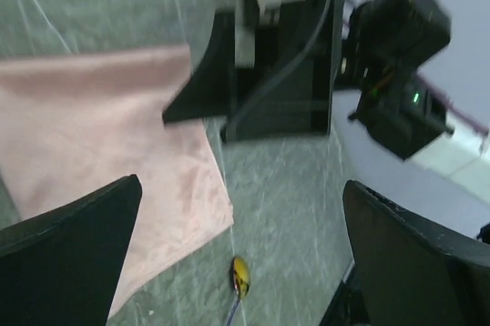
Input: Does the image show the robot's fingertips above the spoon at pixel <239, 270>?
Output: Yes.
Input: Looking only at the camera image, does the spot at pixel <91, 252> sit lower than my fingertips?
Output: Yes.
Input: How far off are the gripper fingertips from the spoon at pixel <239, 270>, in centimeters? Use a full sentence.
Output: The spoon at pixel <239, 270> lies roughly 36.5 centimeters from the fingertips.
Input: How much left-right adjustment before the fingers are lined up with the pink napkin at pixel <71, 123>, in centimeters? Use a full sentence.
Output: The TCP must translate sideways to align with the pink napkin at pixel <71, 123>, by 17.5 centimeters to the left.
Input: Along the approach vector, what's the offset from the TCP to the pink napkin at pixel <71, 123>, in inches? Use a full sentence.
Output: The forward offset of the pink napkin at pixel <71, 123> from the gripper's fingertips along the tool axis is 6.0 inches.
